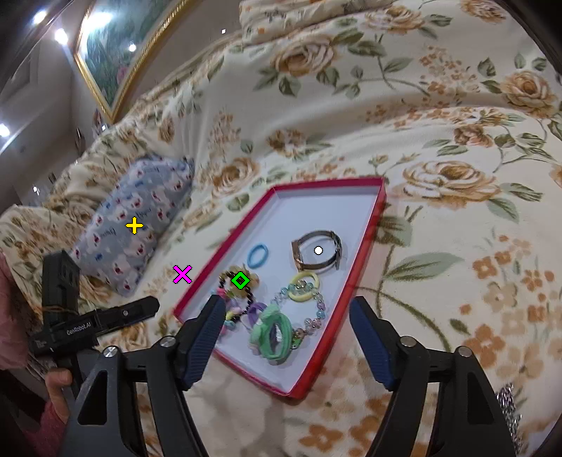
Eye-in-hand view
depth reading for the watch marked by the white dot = 27.0 cm
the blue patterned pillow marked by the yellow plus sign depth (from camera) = 56.7 cm
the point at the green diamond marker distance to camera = 25.6 cm
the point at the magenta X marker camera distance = 40.9 cm
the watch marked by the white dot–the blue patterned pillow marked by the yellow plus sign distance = 60.6 cm
